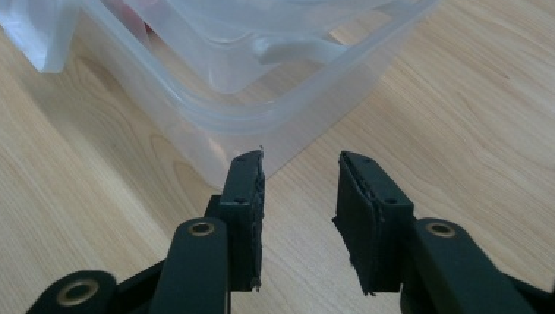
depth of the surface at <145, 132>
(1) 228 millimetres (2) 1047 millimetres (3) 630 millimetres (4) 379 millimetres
1
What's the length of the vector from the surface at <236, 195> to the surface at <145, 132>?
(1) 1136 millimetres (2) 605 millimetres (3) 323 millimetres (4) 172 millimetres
4
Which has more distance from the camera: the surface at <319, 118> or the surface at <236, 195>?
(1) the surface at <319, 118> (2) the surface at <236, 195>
1
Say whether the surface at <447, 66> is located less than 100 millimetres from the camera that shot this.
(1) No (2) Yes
1
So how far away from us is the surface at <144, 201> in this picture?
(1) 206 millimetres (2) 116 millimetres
1
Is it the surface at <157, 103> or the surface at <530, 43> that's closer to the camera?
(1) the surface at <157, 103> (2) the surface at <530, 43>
1
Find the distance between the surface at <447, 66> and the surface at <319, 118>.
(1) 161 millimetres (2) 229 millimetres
1
